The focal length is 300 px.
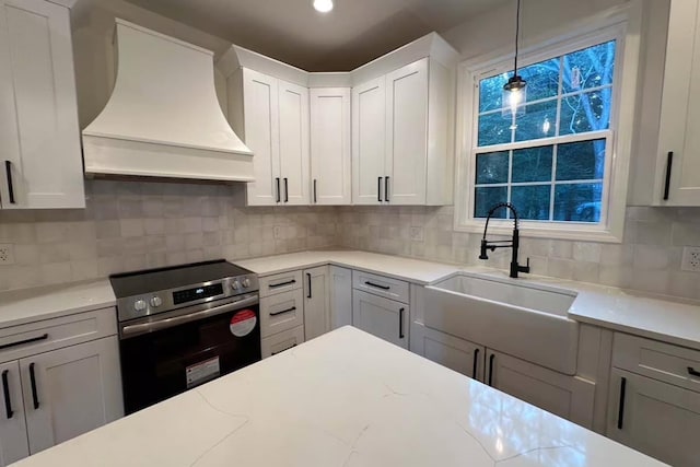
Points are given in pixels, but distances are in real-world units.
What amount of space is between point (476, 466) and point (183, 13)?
2.91 meters

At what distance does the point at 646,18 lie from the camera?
1579mm

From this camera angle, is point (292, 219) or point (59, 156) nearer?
point (59, 156)

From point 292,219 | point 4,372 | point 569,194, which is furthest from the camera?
point 292,219

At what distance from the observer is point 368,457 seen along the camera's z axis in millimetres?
577

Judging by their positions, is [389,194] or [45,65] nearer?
[45,65]

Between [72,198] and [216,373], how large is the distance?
4.21 feet

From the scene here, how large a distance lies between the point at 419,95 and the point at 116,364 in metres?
2.50

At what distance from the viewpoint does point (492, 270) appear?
218 cm

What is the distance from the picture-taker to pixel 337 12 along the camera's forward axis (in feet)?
7.00

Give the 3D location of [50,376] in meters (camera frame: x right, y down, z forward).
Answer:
(-1.42, 0.68, 1.44)

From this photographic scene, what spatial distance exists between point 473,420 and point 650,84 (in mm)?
1982

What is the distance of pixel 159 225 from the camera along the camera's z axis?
224 centimetres

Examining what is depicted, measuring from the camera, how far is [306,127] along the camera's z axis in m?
2.68

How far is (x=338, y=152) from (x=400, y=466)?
2.46 metres

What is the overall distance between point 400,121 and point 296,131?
0.89 metres

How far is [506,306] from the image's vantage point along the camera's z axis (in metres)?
1.56

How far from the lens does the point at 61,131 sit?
159cm

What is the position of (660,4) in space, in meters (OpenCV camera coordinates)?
(1.57, -1.15, 1.54)

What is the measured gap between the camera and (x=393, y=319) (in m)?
2.15

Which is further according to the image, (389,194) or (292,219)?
(292,219)

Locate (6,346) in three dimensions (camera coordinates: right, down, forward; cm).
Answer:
(-151, 49, 134)

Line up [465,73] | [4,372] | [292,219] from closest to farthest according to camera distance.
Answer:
[4,372] < [465,73] < [292,219]
